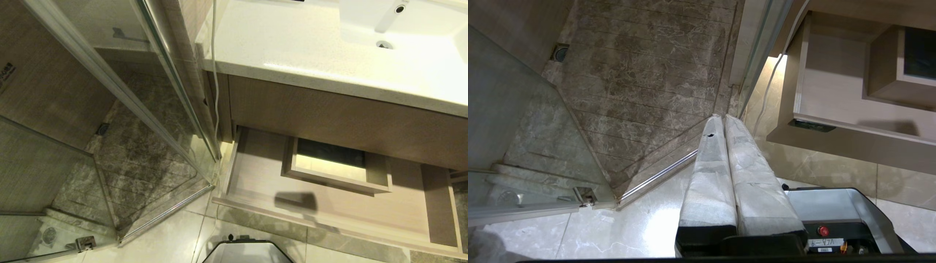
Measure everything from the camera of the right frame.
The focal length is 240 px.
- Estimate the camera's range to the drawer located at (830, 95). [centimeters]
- 72 centimeters
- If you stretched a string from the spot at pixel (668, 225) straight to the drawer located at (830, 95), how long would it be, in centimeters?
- 68 centimeters
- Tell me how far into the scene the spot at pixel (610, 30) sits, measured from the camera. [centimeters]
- 103 centimeters
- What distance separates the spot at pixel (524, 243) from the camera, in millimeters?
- 809 millimeters
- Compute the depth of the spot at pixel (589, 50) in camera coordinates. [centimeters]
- 100 centimeters
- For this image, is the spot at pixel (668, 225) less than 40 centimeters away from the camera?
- nope
